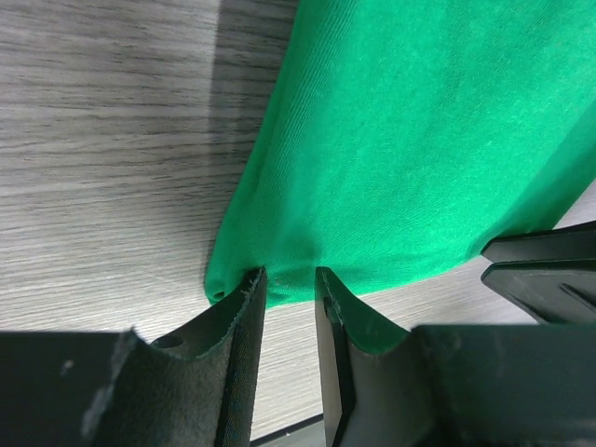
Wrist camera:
Q: How much farther forward along the gripper's axis is the green cloth at <429, 128> than the fingertips? [cm]
A: 2.9 cm or so.
Q: Tell me the sideways distance I'd have to cover to line up with the green cloth at <429, 128>. [cm]
A: Approximately 5.1 cm to the right.
